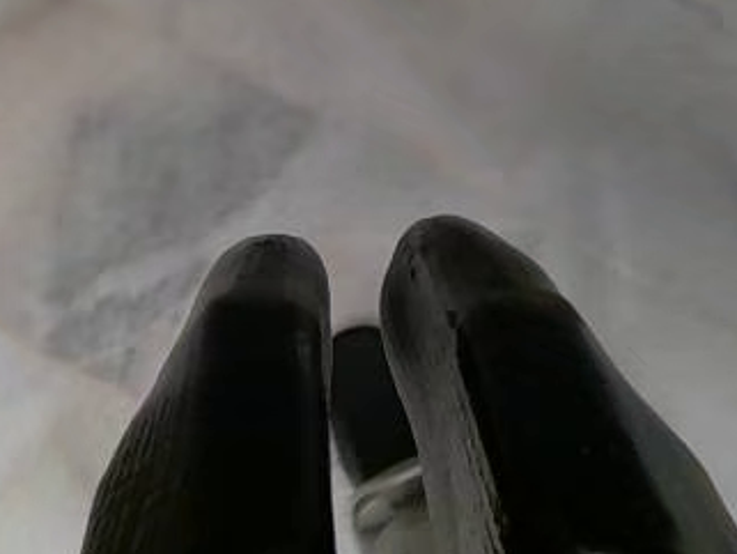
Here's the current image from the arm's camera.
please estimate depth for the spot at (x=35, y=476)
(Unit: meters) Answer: About 0.686 m
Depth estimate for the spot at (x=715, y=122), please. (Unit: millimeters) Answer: About 675 mm
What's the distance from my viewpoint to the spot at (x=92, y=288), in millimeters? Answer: About 685 mm
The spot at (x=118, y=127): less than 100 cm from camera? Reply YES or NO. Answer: YES
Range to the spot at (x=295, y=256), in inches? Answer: About 3.8 in
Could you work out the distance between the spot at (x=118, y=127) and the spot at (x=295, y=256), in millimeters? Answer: About 625 mm
